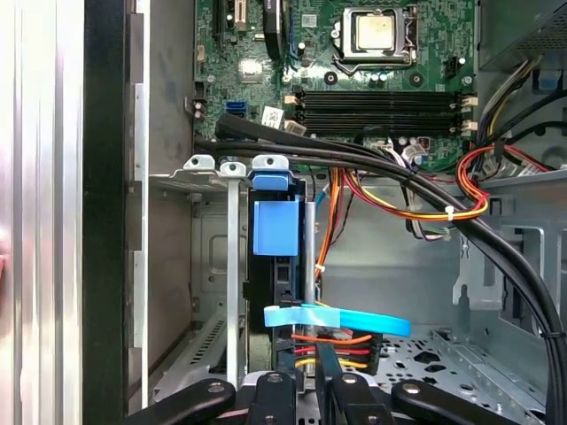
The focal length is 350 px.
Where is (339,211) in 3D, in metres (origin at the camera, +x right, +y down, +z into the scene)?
(0.051, -0.005, 0.320)

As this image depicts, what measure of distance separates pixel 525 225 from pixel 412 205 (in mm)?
75

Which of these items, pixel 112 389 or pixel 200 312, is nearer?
pixel 112 389

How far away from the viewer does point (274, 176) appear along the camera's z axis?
0.163 meters

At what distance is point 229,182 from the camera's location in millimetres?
171

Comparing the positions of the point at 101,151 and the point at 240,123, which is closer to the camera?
the point at 101,151

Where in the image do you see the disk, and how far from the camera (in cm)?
[282, 305], 16.4 cm

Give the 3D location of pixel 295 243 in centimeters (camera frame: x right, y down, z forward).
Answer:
(0.5, 1.3, 16.7)

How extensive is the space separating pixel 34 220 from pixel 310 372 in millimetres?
302

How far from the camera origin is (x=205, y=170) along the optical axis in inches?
6.66

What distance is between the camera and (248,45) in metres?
0.308

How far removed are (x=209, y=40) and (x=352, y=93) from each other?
13.5 centimetres

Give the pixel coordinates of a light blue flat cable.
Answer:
[341,320]

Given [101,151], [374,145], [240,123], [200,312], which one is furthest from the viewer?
[200,312]

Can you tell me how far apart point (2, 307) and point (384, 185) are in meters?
0.378

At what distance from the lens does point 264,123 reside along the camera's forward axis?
0.788ft

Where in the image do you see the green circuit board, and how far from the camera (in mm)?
(381, 80), 303 mm

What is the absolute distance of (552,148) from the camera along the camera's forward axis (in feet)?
1.022

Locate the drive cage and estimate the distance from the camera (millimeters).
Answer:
(208, 173), 173 millimeters

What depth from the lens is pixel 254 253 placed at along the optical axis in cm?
16.7

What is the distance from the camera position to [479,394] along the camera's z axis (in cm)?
21.6
